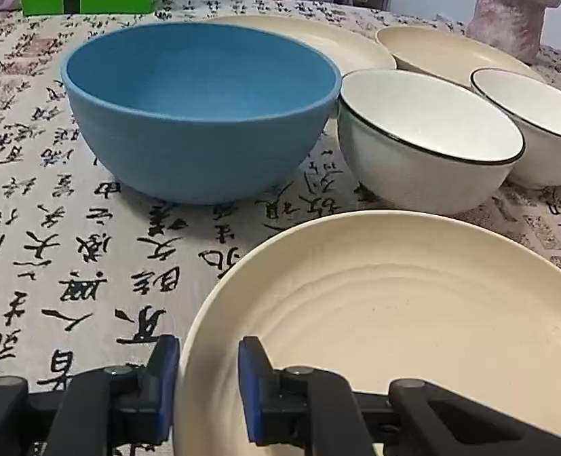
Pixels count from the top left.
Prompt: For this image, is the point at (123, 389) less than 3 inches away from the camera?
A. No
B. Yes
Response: A

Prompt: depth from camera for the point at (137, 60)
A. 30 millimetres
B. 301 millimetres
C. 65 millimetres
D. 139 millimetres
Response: B

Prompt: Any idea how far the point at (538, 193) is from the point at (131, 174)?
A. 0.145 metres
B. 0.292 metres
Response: B

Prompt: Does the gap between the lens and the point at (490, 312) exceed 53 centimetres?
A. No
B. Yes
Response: A

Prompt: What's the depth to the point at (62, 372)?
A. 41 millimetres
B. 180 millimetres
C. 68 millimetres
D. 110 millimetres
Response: B

